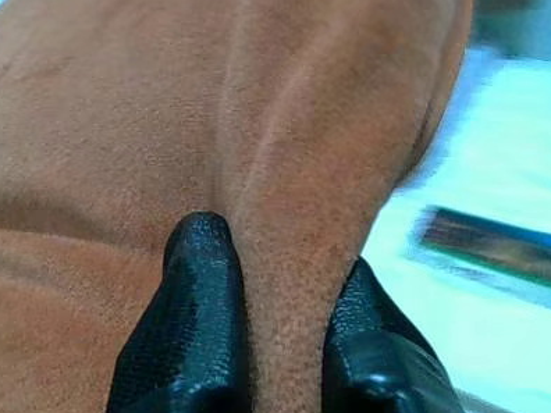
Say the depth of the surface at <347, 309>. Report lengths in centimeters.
6.8cm
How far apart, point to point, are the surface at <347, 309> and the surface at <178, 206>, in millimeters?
51mm
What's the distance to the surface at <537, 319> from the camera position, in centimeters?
51.4cm
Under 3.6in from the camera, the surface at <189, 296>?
yep
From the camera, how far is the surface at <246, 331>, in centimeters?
6.6cm
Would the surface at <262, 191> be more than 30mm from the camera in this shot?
yep
